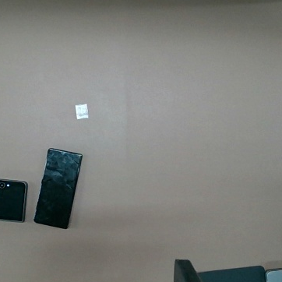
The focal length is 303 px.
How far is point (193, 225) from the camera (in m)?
0.64
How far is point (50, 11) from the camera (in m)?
0.62
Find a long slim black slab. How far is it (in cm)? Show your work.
Position in the image: (58, 188)
Endpoints: (50, 225), (65, 151)
Size in the image = √((65 − 50)² + (225 − 151)²) = 76 px
True size ≈ 15.6 cm
Depth = focal length × true size ÷ size in the image = 303 × 15.6 ÷ 76 = 62.2 cm
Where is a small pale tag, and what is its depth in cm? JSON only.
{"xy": [81, 112], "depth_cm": 62.8}
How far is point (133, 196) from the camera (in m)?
0.63
